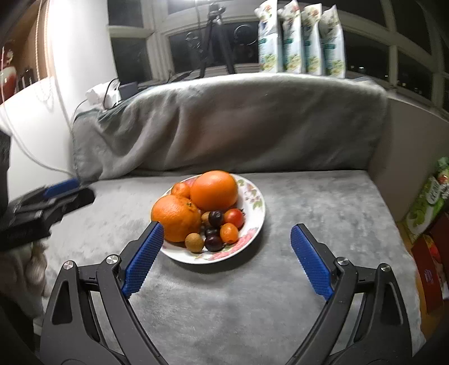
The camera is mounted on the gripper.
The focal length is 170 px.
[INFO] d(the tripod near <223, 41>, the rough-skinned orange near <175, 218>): 36.3 centimeters
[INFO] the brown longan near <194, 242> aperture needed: 2.5 centimeters
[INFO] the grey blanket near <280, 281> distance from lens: 17.6 centimeters
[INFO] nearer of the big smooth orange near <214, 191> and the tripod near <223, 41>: the big smooth orange
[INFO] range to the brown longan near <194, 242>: 20.4 centimeters
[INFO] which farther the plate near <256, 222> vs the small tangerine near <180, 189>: the small tangerine
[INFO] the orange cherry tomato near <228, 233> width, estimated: 2.4 centimeters
